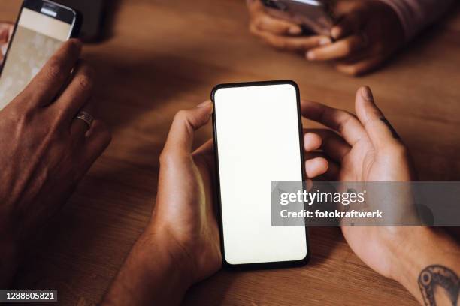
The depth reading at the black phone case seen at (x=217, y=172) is 20in.
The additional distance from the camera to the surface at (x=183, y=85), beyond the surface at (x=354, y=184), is 3in.
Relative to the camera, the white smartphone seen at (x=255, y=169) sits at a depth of 20in.
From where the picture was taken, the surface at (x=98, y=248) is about 20in away.
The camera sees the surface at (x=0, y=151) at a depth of 19in.
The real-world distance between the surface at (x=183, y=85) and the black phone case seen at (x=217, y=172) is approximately 6in.
